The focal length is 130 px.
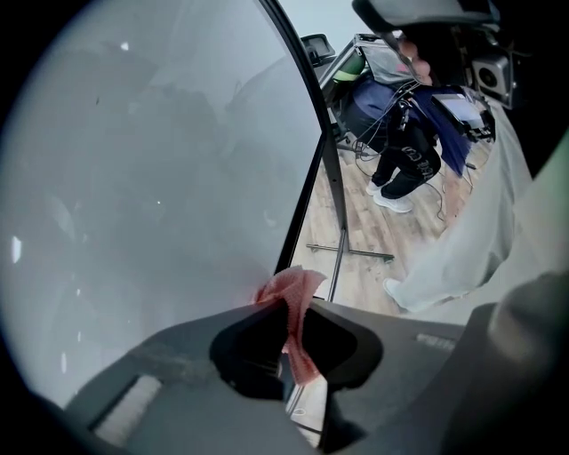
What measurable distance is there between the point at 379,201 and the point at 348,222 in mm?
360

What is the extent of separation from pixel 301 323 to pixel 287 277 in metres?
0.036

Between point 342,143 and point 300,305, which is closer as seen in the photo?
point 300,305

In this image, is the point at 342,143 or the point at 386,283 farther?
the point at 342,143

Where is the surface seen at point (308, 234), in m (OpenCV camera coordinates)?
(0.155, 0.031, 1.122)

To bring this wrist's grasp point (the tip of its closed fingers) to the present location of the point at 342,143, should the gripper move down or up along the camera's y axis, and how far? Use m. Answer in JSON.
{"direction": "up", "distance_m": 1.288}

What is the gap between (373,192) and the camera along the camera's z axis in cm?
111.8

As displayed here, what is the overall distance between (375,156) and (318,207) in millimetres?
1011

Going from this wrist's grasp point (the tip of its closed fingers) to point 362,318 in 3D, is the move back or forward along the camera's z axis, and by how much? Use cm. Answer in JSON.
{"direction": "back", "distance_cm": 5.0}

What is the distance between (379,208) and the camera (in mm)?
1029

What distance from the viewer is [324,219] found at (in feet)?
3.756

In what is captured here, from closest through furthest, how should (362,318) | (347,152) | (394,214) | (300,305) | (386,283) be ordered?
(362,318)
(300,305)
(386,283)
(394,214)
(347,152)

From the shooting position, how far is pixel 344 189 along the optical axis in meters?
1.253

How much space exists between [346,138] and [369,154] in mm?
507

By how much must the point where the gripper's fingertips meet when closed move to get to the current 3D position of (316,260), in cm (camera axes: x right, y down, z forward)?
(19.1, 17.7, 88.1)

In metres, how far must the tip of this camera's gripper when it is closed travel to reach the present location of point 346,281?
0.887

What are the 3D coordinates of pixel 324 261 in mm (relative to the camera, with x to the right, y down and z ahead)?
(256, 233, 969)

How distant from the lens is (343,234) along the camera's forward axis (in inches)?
25.78

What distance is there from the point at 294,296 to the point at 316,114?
28.5 centimetres

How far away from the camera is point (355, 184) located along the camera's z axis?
124.1 centimetres

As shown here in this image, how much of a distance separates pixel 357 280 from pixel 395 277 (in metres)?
0.263

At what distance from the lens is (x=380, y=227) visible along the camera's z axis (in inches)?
37.34

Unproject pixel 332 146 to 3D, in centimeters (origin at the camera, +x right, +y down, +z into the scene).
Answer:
(9.9, -20.2, 28.2)

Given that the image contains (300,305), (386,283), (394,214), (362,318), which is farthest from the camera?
(394,214)

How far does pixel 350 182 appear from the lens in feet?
4.169

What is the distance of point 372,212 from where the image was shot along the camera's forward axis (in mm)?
1034
